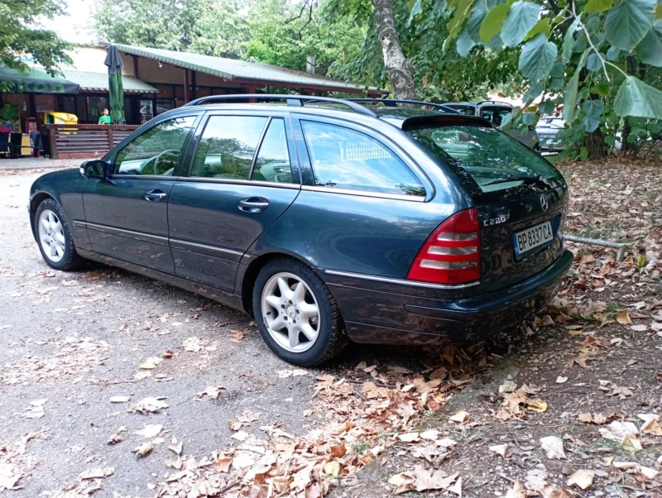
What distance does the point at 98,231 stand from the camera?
521 centimetres

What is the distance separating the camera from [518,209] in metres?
3.40

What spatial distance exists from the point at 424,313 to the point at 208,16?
44634 mm

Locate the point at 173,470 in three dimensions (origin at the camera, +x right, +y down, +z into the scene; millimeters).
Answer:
(-753, 1058, 2789)

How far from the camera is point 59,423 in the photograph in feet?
10.4

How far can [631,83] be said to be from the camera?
209 cm

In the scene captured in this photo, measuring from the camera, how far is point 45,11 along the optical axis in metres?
19.3

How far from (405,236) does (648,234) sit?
13.6 feet

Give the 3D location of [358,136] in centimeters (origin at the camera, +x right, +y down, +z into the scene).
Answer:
(17, -69, 361)

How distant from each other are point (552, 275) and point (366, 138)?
1479 millimetres

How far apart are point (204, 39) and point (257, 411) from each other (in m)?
41.7

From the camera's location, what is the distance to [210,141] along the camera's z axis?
14.5ft

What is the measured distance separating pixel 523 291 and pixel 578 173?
328 inches

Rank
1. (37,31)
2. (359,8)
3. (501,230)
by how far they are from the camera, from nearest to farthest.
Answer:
(501,230) < (359,8) < (37,31)

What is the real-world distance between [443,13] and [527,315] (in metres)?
6.33

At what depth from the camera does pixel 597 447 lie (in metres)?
2.64

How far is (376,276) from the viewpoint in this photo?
10.9ft

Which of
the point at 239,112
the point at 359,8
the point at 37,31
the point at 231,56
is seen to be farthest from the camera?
the point at 231,56

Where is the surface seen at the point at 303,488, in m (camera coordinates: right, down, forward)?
(-0.12, 1.05, 2.57)

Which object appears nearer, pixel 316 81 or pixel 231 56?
pixel 316 81

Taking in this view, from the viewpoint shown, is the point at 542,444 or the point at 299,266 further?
the point at 299,266

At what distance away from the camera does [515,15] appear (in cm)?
223
